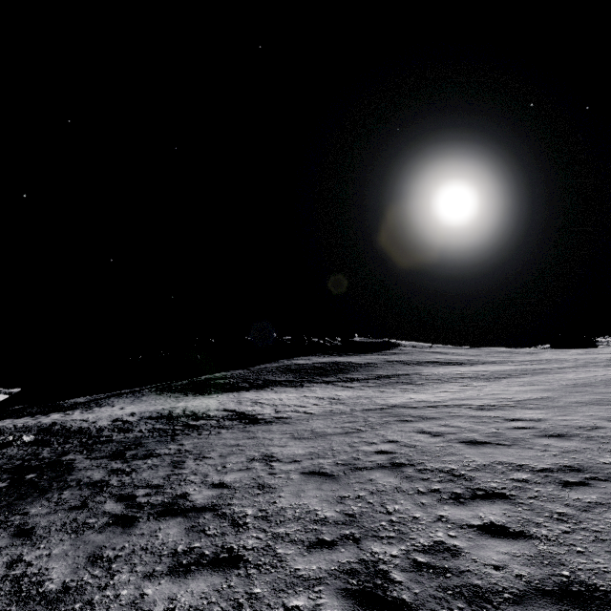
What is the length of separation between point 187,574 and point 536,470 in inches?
236

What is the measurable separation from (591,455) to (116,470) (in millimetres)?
13215

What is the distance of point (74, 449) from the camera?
1574 cm

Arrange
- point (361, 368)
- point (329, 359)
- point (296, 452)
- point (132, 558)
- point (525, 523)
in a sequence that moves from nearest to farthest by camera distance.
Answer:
point (525, 523) < point (132, 558) < point (296, 452) < point (361, 368) < point (329, 359)

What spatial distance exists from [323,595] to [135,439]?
1602cm

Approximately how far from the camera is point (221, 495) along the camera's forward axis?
6668mm

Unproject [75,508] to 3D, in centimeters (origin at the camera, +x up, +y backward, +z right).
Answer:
(-501, -754, -567)

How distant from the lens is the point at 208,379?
4456 centimetres

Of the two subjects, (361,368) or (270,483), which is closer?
(270,483)

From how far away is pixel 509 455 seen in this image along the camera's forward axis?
21.1ft

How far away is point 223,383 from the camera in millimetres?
40531

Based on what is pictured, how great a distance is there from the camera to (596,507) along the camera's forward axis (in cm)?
414

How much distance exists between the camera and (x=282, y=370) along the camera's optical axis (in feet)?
154

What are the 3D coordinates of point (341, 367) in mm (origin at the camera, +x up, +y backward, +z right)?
(-9360, -46438, 5442)

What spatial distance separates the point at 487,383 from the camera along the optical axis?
72.4ft

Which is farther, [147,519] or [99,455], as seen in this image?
[99,455]

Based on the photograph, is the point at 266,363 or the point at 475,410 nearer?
the point at 475,410

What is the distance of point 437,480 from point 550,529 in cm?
205

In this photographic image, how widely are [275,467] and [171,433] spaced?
10697 mm

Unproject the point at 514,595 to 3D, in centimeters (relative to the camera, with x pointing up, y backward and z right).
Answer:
(-278, -293, 200)

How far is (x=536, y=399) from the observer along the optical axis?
12812 mm

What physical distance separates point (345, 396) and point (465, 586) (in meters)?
20.7

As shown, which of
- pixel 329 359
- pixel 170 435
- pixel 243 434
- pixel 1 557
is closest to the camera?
pixel 1 557
